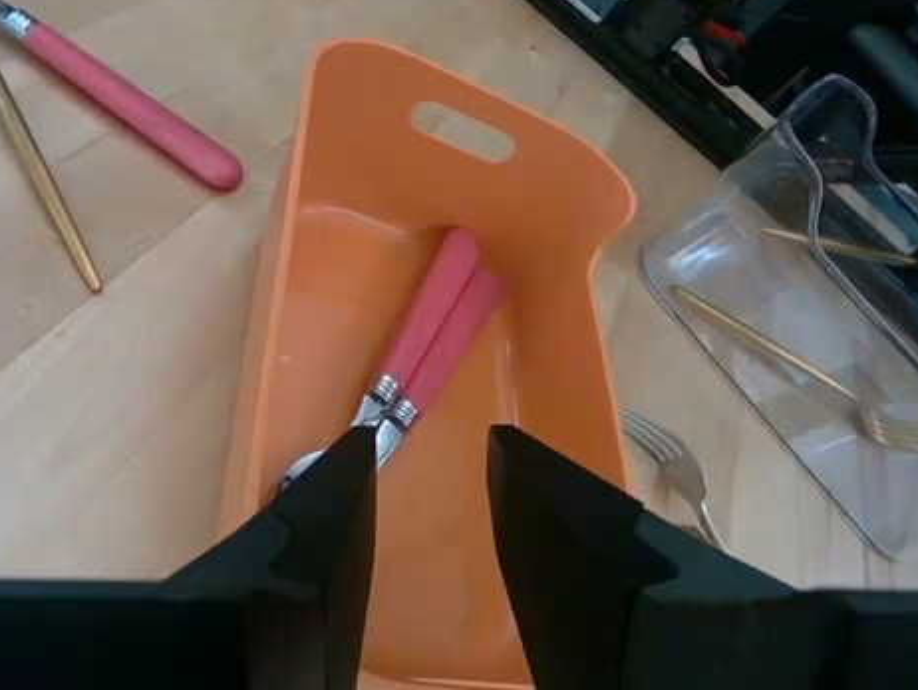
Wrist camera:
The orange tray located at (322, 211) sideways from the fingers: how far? Left by 3.1 cm.
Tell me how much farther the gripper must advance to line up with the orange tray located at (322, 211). 18.4 cm.
